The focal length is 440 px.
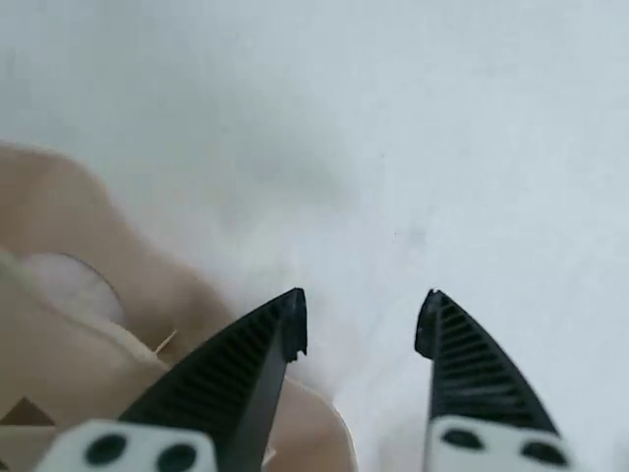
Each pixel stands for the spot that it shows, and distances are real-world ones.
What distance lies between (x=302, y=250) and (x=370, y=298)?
0.109ft

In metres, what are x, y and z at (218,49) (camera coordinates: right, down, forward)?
(-0.039, -0.069, 0.166)

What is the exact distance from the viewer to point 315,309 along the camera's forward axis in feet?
0.577

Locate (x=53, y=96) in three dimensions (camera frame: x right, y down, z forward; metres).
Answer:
(-0.101, -0.052, 0.166)

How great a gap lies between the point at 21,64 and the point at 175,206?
78mm

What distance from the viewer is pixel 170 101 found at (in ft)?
0.548

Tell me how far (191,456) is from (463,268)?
0.427ft

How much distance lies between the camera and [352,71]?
16.7 cm

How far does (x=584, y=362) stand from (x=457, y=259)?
0.220 ft

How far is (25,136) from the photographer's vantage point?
167 mm

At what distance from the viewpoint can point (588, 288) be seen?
17.7cm

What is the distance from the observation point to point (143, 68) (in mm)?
166

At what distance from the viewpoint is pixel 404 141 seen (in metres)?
0.170

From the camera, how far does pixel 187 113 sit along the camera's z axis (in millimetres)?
168

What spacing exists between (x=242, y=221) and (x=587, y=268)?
137 mm

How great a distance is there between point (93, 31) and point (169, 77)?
0.032 meters

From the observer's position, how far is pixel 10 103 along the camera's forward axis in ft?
0.546

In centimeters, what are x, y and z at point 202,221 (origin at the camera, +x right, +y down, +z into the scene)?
(-4.7, -0.6, 17.2)
